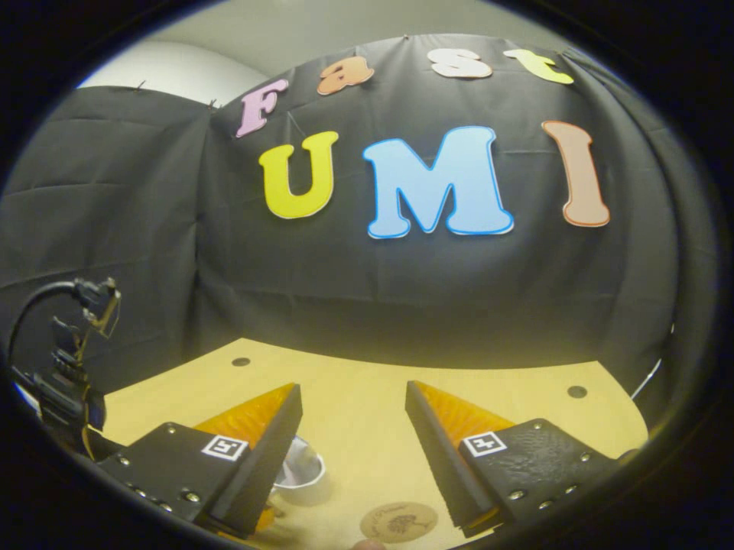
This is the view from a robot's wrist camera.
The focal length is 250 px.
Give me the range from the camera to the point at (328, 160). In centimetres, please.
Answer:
Maybe 66.0 centimetres.
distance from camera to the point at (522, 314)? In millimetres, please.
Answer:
Roughly 485 millimetres from the viewpoint.
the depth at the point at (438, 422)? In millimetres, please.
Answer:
Close to 94 millimetres.
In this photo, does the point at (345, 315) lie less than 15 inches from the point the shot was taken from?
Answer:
No
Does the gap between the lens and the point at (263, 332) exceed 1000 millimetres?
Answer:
No
